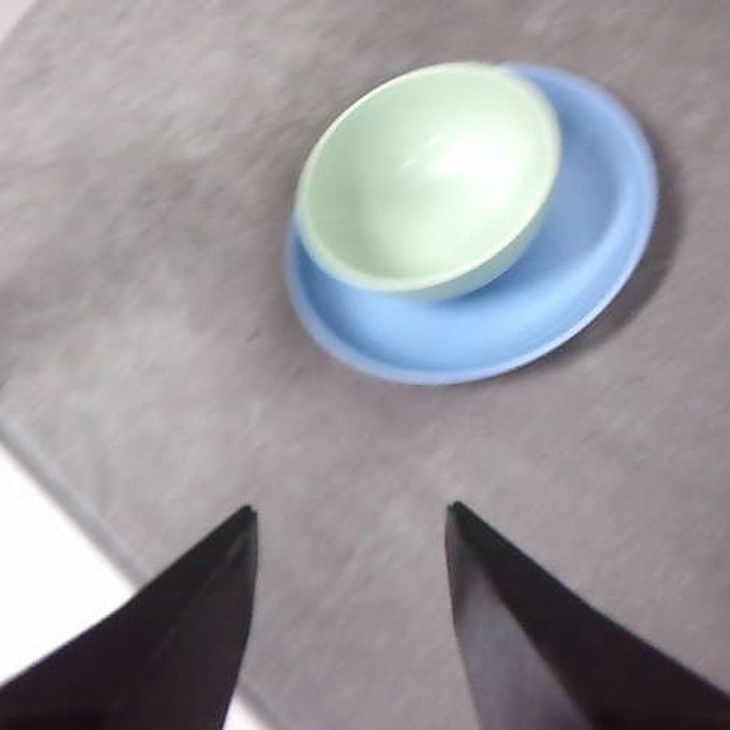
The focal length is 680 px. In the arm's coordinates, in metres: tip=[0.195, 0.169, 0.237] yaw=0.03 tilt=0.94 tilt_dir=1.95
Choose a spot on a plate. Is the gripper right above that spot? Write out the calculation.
Plate: pixel (595, 245)
Going straight down, the gripper lands at: (558, 651)
Error right in the picture ≈ 0.048 m
Error up in the picture ≈ 0.192 m
Picture right, in the arm's axes = (cos(yaw), sin(yaw)) = (cos(0.03), sin(0.03)) = (1.000, 0.030)
Picture up, in the arm's axes = (-sin(yaw), cos(yaw)) = (-0.030, 1.000)
Move = error right × picture right + error up × picture up = 0.048 × (1.000, 0.030) + 0.192 × (-0.030, 1.000) = (0.042, 0.193) m
Target = tip + move = (0.195, 0.169) + (0.042, 0.193) = (0.237, 0.362) m
Distance to move = √(0.042² + 0.193²) = 0.198 m
Lined up (within 0.02 m)? 0.198 ≥ 0.02, so no
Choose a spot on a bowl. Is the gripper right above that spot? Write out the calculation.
Bowl: pixel (431, 174)
Going straight down, the gripper lands at: (558, 651)
Error right in the picture ≈ -0.032 m
Error up in the picture ≈ 0.260 m
Picture right, in the arm's axes = (cos(yaw), sin(yaw)) = (cos(0.03), sin(0.03)) = (1.000, 0.030)
Picture up, in the arm's axes = (-sin(yaw), cos(yaw)) = (-0.030, 1.000)
Move = error right × picture right + error up × picture up = -0.032 × (1.000, 0.030) + 0.260 × (-0.030, 1.000) = (-0.040, 0.259) m
Target = tip + move = (0.195, 0.169) + (-0.040, 0.259) = (0.155, 0.428) m
Distance to move = √((-0.040)² + 0.259²) = 0.262 m
Lined up (within 0.02 m)? 0.262 ≥ 0.02, so no
